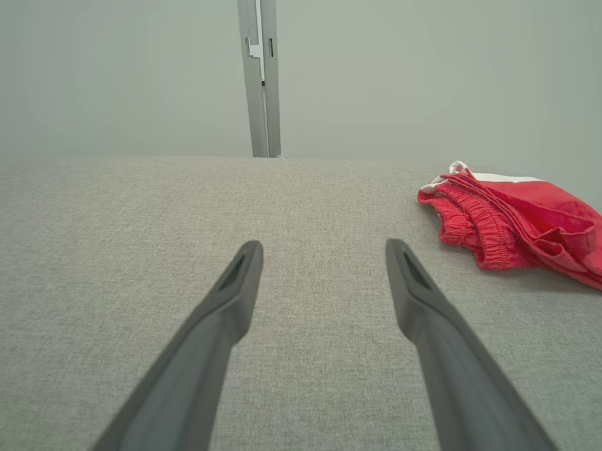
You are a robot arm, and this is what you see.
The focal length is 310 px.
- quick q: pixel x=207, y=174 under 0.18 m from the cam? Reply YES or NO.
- NO
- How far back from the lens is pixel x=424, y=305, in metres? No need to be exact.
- 0.08 m
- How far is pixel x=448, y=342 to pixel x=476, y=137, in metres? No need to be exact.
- 0.76 m
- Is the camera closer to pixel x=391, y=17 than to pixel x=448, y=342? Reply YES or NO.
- NO
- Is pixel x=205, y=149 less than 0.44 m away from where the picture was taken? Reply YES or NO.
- NO
